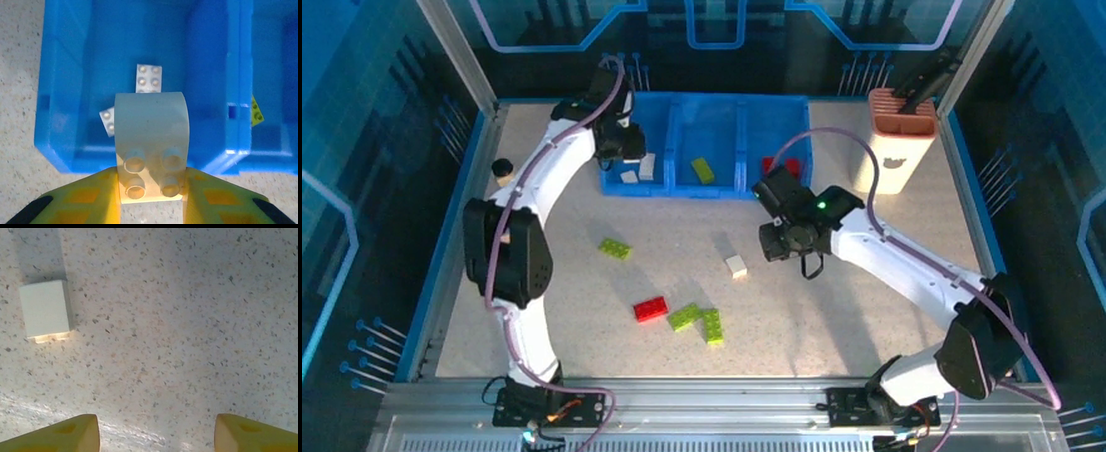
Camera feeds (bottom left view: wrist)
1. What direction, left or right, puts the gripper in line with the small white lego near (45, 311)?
Left
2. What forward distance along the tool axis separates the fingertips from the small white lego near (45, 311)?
12.1 cm
